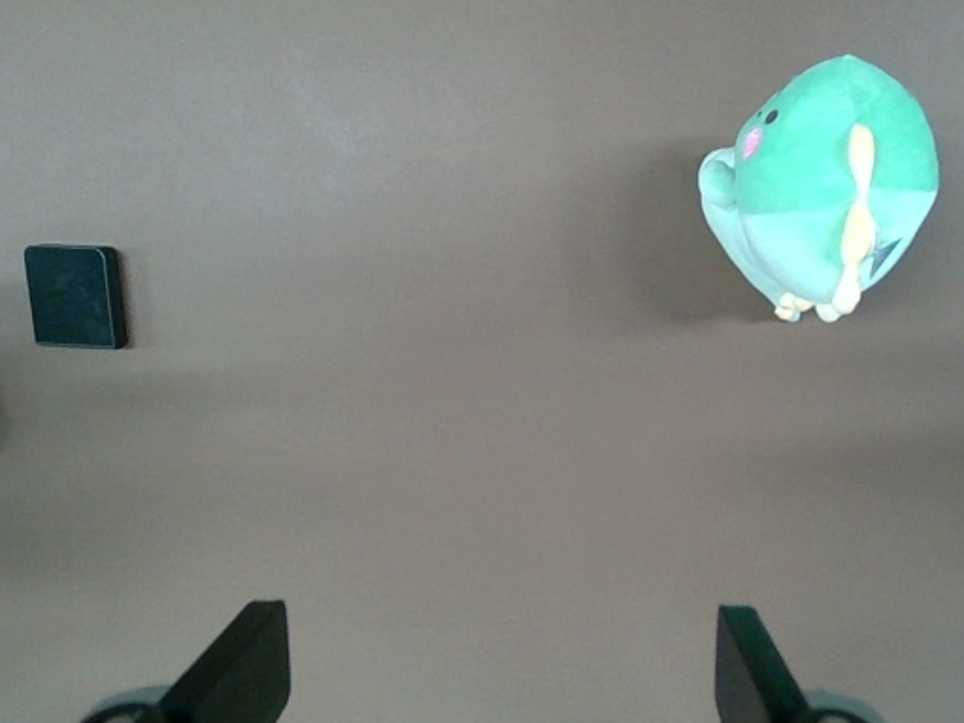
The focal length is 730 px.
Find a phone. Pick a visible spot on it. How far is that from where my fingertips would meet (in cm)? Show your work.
Where the fingertips would meet: at (509, 623), depth ≈ 16.4 cm
Phone: at (78, 297), depth ≈ 59.3 cm
Ahead = object depth - fingertip depth = 59.3 - 16.4 = 42.9 cm
Right of the fingertips ≈ -38.2 cm
Down from the fingertips ≈ -10.9 cm
Distance = √(ahead² + right² + down²) = √(42.9² + (-38.2)² + (-10.9)²) = 58.5 cm
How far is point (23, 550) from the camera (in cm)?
66.7
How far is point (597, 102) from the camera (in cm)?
53.3
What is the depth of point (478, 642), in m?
0.64
